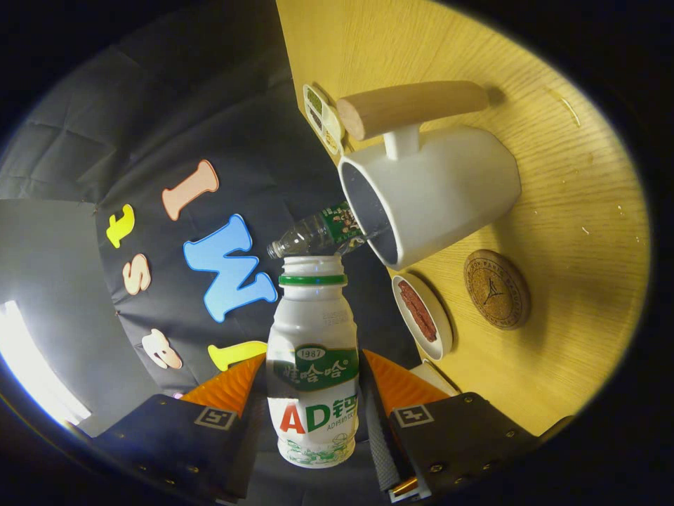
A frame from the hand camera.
I want to know how far the round cork coaster at pixel <496, 289> is from the camera.
Around 16.7 cm.

how far away is the white cup at pixel <432, 193> from the camera in this shot
The camera is 9.8 cm from the white cup at pixel <432, 193>.

Using depth, how far is the small labelled packet at pixel <322, 118> from the round cork coaster at pixel <496, 289>?
About 44.1 cm, straight-line.

Which of pixel <359, 157> and the small labelled packet at pixel <322, 118> is at the front, depth-wise?
It looks like pixel <359, 157> is nearer.

